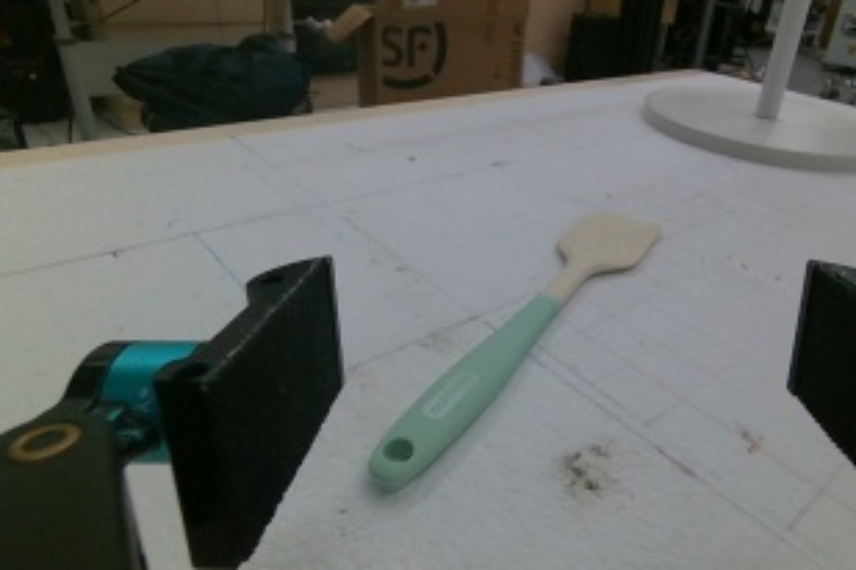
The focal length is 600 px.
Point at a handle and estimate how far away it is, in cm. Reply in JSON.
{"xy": [455, 399], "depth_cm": 19.2}
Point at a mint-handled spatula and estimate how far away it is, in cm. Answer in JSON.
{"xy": [608, 242], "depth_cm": 30.7}
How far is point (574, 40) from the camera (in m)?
3.15
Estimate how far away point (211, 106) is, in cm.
110.2
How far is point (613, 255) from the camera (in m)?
0.29
